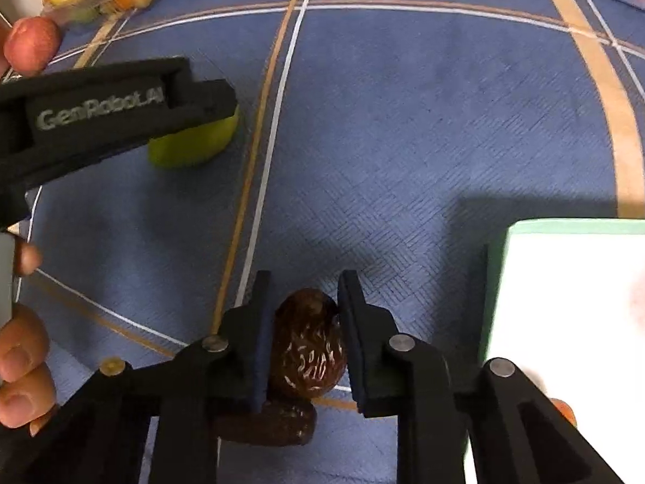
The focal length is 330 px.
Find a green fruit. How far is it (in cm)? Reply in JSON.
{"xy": [187, 148], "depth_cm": 15.1}
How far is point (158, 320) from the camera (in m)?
0.156
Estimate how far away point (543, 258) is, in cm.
12.0
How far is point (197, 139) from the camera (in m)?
0.151
